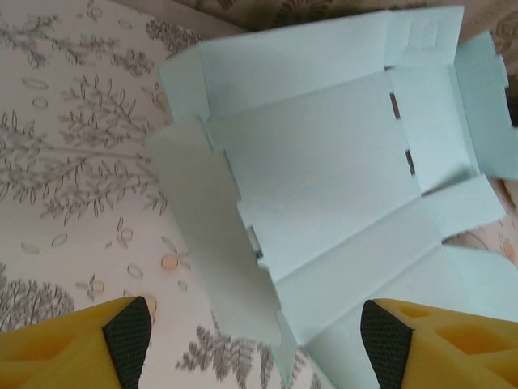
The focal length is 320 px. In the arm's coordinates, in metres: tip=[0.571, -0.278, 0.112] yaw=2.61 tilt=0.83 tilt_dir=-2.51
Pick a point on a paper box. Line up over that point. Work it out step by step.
Paper box: pixel (332, 146)
Spot straight below the gripper: (221, 303)
Gap right in the picture ≈ 0.080 m
Gap up in the picture ≈ 0.098 m
Picture right, in the arm's axes = (cos(yaw), sin(yaw)) = (cos(2.61), sin(2.61)) = (-0.862, 0.507)
Picture up, in the arm's axes = (-sin(yaw), cos(yaw)) = (-0.507, -0.862)
Move = gap right × picture right + gap up × picture up = 0.080 × (-0.862, 0.507) + 0.098 × (-0.507, -0.862) = (-0.119, -0.044) m
Goal = tip + move = (0.571, -0.278) + (-0.119, -0.044) = (0.452, -0.322) m
Length of the move = √((-0.119)² + (-0.044)²) = 0.127 m
Lined up to begin with (within 0.02 m)? 0.127 ≥ 0.02, so no
